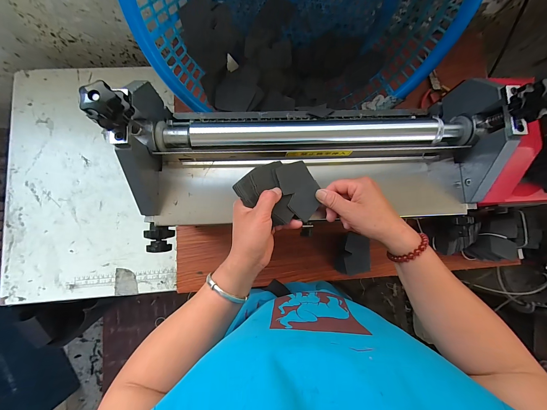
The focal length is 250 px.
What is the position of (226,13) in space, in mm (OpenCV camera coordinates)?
(-90, -369, 476)

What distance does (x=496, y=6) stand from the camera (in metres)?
0.632

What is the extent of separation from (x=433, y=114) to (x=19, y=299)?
0.936 meters

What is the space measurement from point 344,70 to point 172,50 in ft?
1.222

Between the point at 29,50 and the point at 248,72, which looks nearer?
the point at 248,72

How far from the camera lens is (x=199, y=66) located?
0.501 meters

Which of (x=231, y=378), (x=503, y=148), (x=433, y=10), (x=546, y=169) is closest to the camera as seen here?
(x=231, y=378)

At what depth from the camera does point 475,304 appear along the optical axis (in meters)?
0.292

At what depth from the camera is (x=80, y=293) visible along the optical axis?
54.0cm

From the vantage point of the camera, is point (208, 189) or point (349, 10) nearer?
point (208, 189)

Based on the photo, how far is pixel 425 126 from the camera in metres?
0.386

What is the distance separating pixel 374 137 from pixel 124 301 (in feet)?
4.357

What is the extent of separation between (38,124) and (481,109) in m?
0.894

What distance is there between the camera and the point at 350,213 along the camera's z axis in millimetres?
323

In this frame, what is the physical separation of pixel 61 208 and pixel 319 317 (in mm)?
613

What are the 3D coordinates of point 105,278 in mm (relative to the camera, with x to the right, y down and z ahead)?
(-372, 162, 548)

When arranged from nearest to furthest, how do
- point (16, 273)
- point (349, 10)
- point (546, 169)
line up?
point (546, 169)
point (349, 10)
point (16, 273)

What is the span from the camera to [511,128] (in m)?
0.334

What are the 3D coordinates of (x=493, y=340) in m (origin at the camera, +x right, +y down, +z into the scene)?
(0.253, 0.155, 0.284)

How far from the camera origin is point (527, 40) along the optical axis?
29.94 inches

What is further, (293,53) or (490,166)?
(293,53)

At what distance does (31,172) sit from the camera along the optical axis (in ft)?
1.853

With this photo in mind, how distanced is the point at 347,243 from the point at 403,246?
21.8 centimetres
